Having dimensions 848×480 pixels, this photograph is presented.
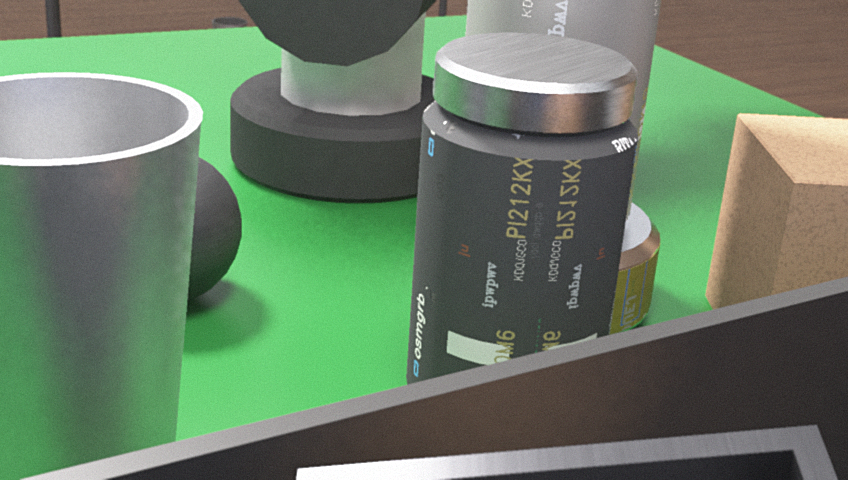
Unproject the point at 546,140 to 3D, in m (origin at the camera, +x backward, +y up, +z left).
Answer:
(-0.317, 0.027, -0.033)

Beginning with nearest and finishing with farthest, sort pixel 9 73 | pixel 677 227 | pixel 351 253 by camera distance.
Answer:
pixel 351 253
pixel 677 227
pixel 9 73

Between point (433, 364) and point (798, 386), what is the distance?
107 millimetres

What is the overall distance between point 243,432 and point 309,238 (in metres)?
0.27

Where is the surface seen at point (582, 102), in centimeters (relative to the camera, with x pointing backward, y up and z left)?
(-31.3, 3.7, -4.2)

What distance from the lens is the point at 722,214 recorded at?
0.44 metres

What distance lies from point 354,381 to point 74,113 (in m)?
0.13

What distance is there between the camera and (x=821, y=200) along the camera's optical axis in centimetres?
37.0

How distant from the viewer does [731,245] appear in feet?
1.41

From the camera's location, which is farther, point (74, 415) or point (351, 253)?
point (351, 253)

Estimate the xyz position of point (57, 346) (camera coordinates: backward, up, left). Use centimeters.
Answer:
(-26.7, -2.4, 8.4)

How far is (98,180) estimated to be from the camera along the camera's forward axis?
0.821 feet

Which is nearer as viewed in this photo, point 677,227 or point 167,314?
point 167,314

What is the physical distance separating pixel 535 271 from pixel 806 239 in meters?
0.10

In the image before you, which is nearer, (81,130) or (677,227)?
(81,130)

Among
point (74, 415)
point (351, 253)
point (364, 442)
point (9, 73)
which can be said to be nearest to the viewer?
point (364, 442)

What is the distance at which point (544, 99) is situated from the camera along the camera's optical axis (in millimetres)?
310

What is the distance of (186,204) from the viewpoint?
0.908 feet

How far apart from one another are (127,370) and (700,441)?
0.14 metres

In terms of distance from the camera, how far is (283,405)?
37.0 cm

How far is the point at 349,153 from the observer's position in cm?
51.2

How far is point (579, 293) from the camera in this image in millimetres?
336

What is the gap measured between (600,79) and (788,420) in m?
0.10
